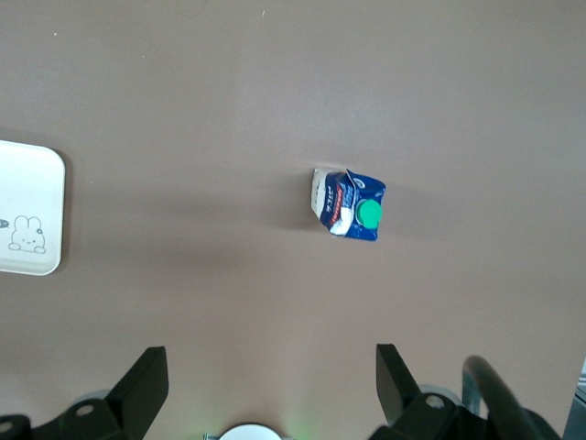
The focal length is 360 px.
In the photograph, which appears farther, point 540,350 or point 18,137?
point 540,350

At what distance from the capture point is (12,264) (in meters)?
0.601

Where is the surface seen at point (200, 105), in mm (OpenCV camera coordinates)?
(-157, -190, 581)

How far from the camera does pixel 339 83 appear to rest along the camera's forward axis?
0.589m

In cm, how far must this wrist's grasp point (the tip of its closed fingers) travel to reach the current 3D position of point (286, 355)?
55.5

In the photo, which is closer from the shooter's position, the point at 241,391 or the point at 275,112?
the point at 275,112

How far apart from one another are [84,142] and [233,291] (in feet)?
1.165

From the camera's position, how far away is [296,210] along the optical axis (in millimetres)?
627

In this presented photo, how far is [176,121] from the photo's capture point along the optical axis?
0.583 meters

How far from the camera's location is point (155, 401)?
13.7cm

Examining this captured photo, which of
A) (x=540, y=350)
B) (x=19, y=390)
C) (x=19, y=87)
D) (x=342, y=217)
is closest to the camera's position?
(x=342, y=217)

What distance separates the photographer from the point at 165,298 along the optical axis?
0.642m

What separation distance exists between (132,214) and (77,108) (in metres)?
0.188

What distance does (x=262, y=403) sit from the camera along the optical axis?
701mm

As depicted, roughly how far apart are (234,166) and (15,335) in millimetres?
505

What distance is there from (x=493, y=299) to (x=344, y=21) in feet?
1.907

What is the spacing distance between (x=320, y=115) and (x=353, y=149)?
0.273 feet

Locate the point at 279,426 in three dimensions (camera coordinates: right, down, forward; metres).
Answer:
(-0.032, 0.417, 0.715)

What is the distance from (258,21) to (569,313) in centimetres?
80.8

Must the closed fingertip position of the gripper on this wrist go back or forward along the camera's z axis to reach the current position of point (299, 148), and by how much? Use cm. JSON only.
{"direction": "forward", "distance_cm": 44.3}

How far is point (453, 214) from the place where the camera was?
2.132 ft

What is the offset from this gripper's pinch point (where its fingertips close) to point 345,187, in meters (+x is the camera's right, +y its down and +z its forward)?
(0.072, -0.101, 0.266)

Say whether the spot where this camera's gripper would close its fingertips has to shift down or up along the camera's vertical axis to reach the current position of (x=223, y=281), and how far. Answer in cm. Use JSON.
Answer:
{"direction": "down", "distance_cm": 5.0}

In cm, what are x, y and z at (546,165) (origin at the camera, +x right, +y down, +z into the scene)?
(46.0, -10.3, 64.3)

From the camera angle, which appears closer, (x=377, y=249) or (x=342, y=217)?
(x=342, y=217)

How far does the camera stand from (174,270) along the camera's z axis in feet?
2.077

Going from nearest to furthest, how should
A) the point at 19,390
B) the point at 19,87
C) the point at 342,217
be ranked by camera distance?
the point at 342,217 → the point at 19,87 → the point at 19,390
